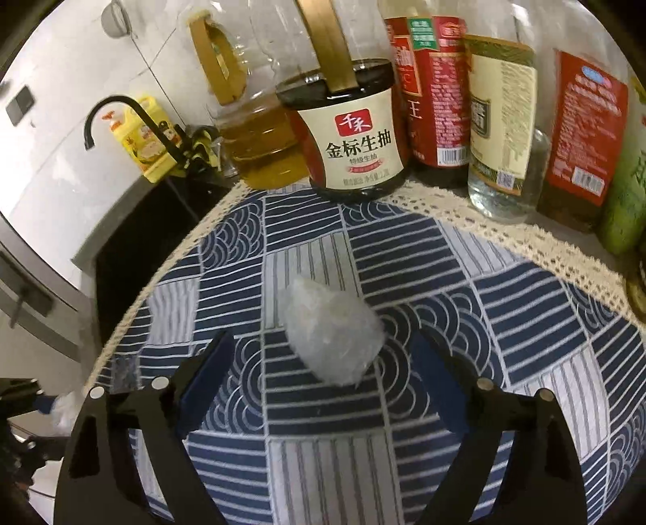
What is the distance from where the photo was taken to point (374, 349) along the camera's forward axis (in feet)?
0.384

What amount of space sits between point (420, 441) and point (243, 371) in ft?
0.404

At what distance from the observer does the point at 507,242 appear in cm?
14.5

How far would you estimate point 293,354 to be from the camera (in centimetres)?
15.5

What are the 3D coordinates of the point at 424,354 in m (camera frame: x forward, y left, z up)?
(0.095, -0.044, -0.037)

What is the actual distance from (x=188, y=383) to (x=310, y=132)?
0.177 m

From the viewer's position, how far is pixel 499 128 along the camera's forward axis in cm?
10.1

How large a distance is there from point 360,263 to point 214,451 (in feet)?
0.569

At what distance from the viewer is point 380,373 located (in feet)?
0.428

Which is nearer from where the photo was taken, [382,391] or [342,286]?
[382,391]

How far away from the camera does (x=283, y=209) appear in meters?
0.242

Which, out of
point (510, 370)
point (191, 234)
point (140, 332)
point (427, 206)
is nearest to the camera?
point (510, 370)

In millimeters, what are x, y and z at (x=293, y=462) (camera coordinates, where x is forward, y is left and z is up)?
(112, 15, -113)

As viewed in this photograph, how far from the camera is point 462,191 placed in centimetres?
18.6

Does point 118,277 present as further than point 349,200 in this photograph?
Yes

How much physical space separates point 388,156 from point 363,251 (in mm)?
80

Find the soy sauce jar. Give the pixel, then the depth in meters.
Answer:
[347, 133], 0.160 meters

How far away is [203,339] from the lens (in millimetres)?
183
